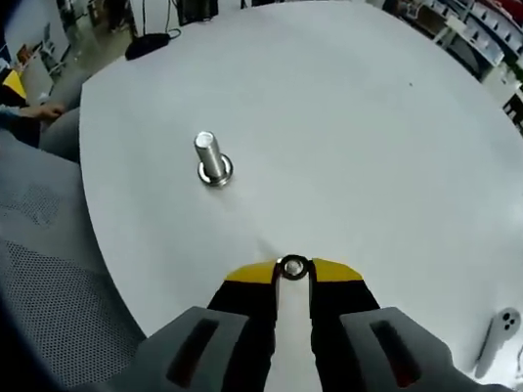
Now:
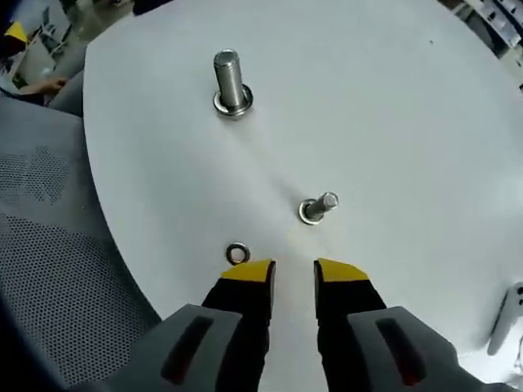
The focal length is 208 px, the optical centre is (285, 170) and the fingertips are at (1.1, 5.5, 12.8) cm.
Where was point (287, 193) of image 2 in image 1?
[270, 252]
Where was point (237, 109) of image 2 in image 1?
[219, 180]
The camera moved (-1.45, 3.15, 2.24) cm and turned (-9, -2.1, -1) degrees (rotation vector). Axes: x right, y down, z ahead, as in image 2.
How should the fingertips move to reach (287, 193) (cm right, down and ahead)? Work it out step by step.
Same point in image 1: (270, 252)
Lens distortion: too large to triangulate
Depth by eye ≈ 17.1 cm
Right of the camera = (x - centre x) · depth / focal length = (287 - 285) · 17.1 / 208 = 0.2 cm
Down from the camera = (y - centre y) · depth / focal length = (193 - 170) · 17.1 / 208 = 1.9 cm
From the fingertips = (right, down, depth) - fingertips = (0.2, 1.9, 17.1) - (1.1, 5.5, 12.8) = (-0.9, -3.6, 4.3) cm
Between the fingers? no
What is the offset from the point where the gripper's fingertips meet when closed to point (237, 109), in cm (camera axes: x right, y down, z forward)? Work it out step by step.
Same point in image 1: (219, 180)
Lens distortion: too large to triangulate
Depth by eye ≈ 17.6 cm
Right of the camera ≈ -4.4 cm
Down from the camera ≈ -5.4 cm
From the fingertips = (right, down, depth) - fingertips = (-4.4, -5.4, 17.6) - (1.1, 5.5, 12.8) = (-5.5, -10.9, 4.8) cm
Between the fingers? no
